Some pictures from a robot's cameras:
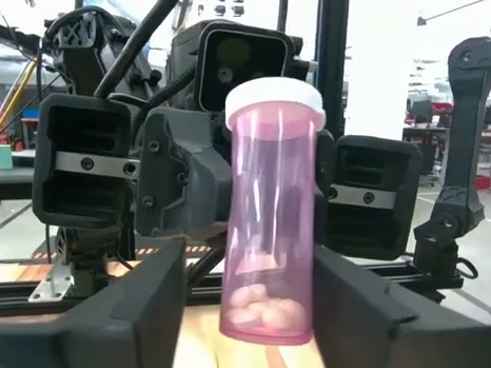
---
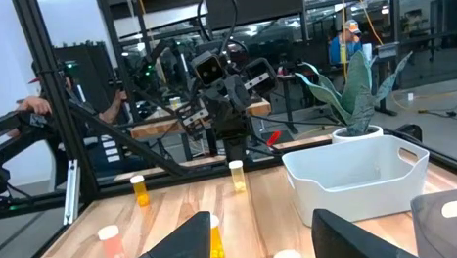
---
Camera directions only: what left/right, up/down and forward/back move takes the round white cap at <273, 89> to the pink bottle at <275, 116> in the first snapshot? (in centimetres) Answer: right by 0.0 centimeters, down by 0.8 centimeters, back by 0.1 centimeters
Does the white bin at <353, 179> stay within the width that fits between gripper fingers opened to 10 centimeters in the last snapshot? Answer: no
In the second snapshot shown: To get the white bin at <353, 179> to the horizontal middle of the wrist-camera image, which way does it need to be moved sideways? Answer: left
